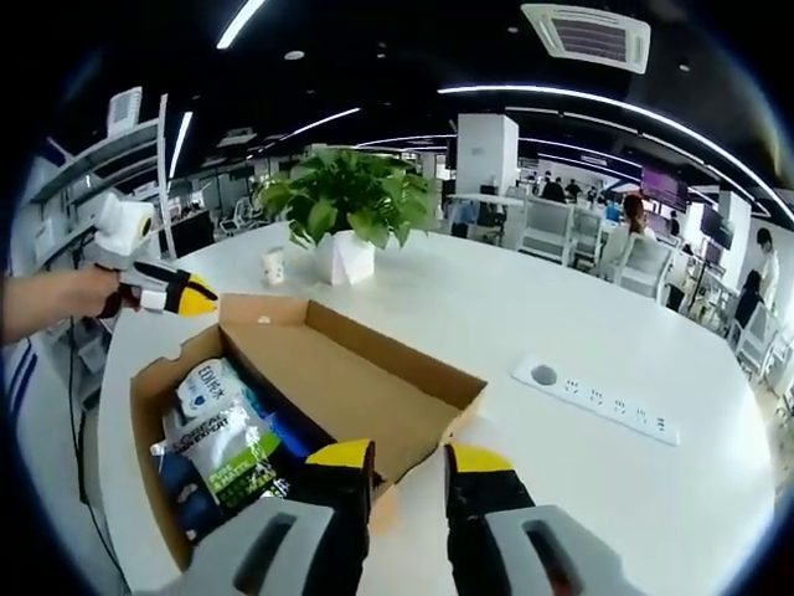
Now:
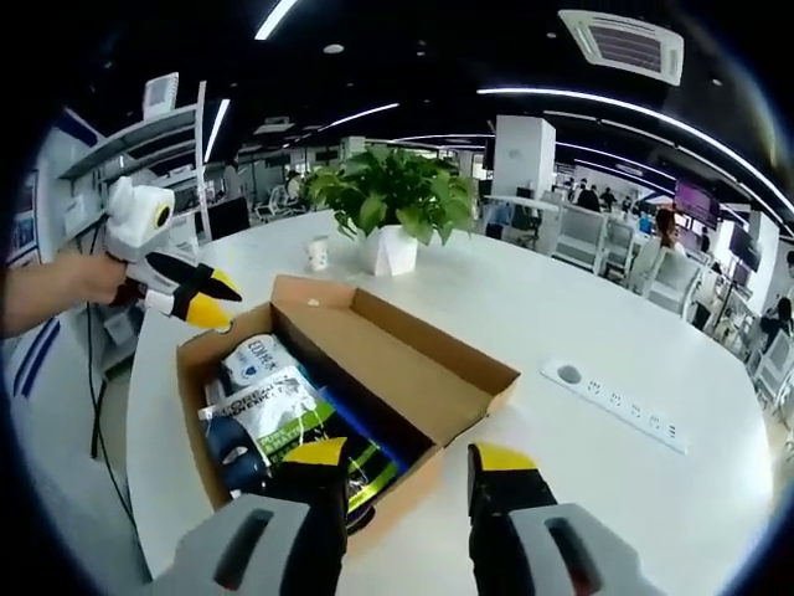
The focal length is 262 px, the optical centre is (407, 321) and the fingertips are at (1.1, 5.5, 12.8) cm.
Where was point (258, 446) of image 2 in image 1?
[207, 483]
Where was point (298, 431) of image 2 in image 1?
[245, 466]
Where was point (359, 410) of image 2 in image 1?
[307, 440]
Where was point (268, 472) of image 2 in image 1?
[220, 509]
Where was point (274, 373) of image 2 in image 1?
[221, 402]
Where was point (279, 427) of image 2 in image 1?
[226, 463]
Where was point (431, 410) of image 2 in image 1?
[389, 432]
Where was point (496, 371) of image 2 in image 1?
[462, 383]
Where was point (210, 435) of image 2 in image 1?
[162, 472]
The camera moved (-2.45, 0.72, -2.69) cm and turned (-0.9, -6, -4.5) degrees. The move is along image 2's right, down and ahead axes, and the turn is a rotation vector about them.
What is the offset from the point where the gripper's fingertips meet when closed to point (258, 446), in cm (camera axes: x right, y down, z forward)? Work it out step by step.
Match in image 1: (207, 483)
Lens distortion: too large to triangulate
Depth by eye ≈ 16.7 cm
Right of the camera ≈ -11.8 cm
Down from the camera ≈ 9.9 cm
Offset = (right, down, depth) − fingertips = (-11.8, 9.9, 16.7) − (1.1, 5.5, 12.8) = (-12.9, 4.4, 3.9) cm
Would closing now pinch that exact spot? no
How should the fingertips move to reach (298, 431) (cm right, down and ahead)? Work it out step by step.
Match in image 1: (245, 466)
Lens distortion: too large to triangulate
Depth by eye ≈ 18.8 cm
Right of the camera ≈ -8.9 cm
Down from the camera ≈ 9.0 cm
Offset = (right, down, depth) − fingertips = (-8.9, 9.0, 18.8) − (1.1, 5.5, 12.8) = (-10.0, 3.5, 6.0) cm
Would closing now pinch that exact spot? no
